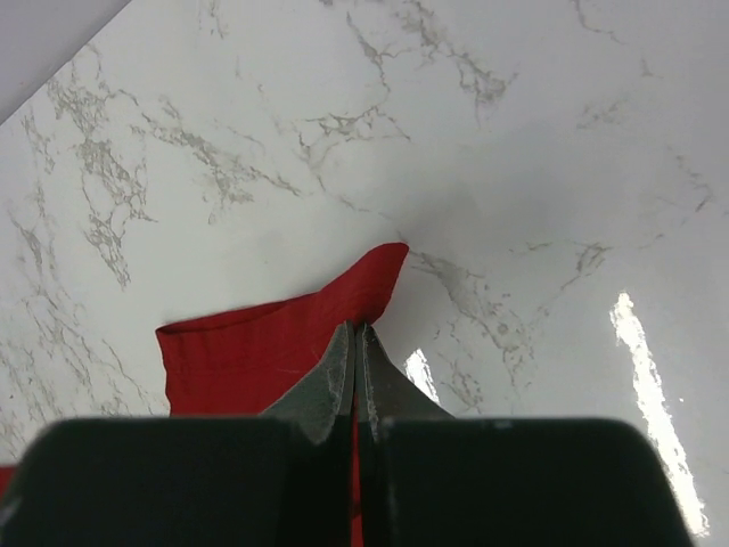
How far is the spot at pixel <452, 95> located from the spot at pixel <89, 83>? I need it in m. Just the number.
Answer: 0.219
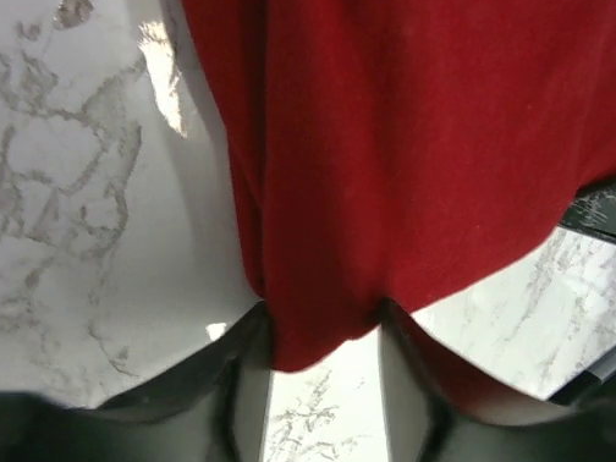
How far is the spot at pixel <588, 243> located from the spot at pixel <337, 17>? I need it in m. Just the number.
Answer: 0.223
